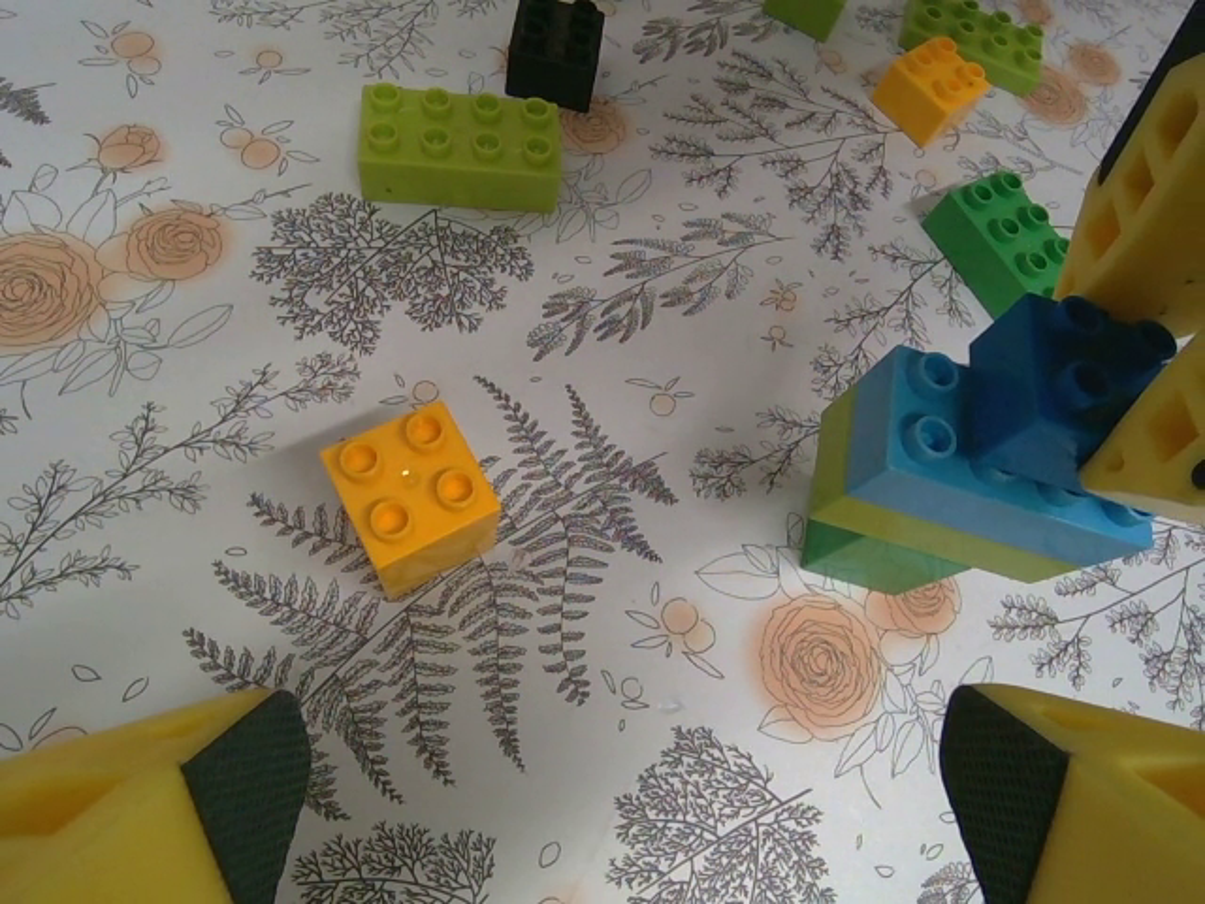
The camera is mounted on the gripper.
To stop the orange brick at (x=932, y=85) from being pushed sideways into the black brick at (x=556, y=46), which side of the orange brick at (x=932, y=85) should a stopper go on, right or left, as the camera sees it? left
To focus on the loose orange-yellow lego brick at (x=409, y=494) instead of the black brick at (x=556, y=46), should a photographer set the lens nearer or farther? nearer
After rotating the image 360 degrees, is the lime-green long brick at (x=462, y=144) on the right or left of the orange brick at (x=932, y=85)? left
From the camera's view, can you rule out the green brick at (x=998, y=234) being to the left of the lime-green long brick at (x=462, y=144)? yes
Scanning the photo from top to bottom, do you reach the black brick at (x=556, y=46) after the loose orange-yellow lego brick at (x=409, y=494)? no
